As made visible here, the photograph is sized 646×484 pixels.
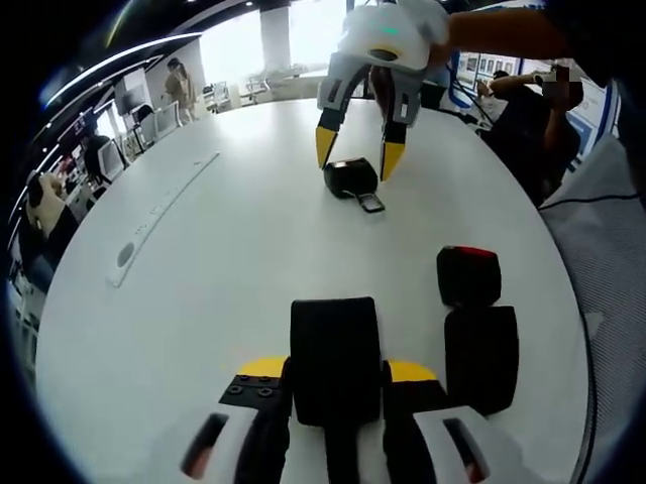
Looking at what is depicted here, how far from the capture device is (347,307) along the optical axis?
0.11 meters

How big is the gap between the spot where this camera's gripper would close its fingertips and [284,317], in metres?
0.05

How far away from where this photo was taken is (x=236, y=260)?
174 mm

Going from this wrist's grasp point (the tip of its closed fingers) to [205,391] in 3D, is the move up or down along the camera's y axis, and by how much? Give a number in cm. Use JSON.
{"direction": "down", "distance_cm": 3.6}

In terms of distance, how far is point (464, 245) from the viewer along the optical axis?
178mm

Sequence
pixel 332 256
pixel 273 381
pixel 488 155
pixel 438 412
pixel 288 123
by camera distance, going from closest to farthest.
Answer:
pixel 438 412
pixel 273 381
pixel 332 256
pixel 488 155
pixel 288 123

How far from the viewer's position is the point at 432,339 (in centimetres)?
12.9

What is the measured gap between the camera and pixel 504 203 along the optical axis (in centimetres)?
22.2

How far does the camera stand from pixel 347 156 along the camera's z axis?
0.924 ft

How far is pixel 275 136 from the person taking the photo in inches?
13.83

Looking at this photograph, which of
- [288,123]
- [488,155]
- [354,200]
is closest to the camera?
[354,200]

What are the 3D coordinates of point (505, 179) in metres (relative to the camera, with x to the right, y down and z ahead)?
(0.298, -0.132, 0.261)

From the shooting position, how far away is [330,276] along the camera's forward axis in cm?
16.3

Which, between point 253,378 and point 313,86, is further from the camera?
point 313,86

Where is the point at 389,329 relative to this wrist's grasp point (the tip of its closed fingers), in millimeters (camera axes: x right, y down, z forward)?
(35, -9, 20)

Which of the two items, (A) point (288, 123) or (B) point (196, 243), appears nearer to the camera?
(B) point (196, 243)

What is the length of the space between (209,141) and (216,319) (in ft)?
1.48

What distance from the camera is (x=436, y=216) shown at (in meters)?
0.20

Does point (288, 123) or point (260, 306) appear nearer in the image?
point (260, 306)

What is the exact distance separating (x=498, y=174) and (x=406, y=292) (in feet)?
1.02

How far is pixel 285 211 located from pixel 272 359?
0.498 feet

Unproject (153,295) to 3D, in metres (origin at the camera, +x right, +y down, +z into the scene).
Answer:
(-0.174, 0.039, 0.151)

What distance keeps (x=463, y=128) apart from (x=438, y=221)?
0.46m

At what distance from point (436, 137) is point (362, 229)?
32.6 cm

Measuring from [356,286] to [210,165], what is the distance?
0.32 meters

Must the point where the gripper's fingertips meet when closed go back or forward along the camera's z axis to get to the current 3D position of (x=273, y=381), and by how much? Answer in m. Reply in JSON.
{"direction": "back", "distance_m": 0.039}

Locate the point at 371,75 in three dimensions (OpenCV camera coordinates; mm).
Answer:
(42, -195, 164)
